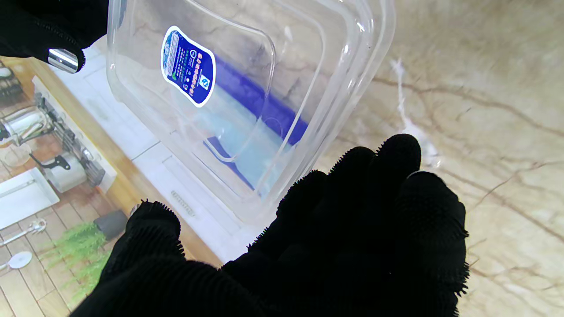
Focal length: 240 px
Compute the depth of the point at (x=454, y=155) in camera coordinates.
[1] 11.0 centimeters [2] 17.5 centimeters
2
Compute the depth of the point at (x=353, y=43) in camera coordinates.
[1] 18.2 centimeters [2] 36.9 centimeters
1
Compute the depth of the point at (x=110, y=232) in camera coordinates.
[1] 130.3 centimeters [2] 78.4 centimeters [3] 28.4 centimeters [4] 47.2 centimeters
4
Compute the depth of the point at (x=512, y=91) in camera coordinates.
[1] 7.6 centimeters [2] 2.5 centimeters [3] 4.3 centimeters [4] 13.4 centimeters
4
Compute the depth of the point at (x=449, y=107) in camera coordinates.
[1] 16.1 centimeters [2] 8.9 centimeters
1
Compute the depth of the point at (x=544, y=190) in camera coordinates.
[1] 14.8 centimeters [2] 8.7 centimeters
1
